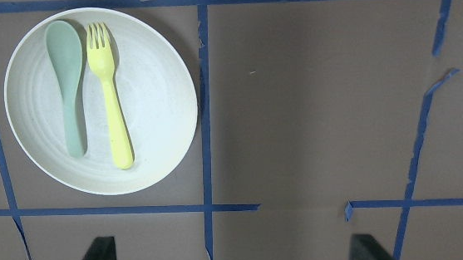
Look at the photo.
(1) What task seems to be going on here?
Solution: The gripper seems to be placing utensils on a plate or picking them up from it.
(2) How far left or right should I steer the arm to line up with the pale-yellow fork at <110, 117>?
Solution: About 11.7 centimeters left, I think.
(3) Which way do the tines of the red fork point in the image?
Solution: The fork is yellow; its tines point up.
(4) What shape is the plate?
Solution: Round
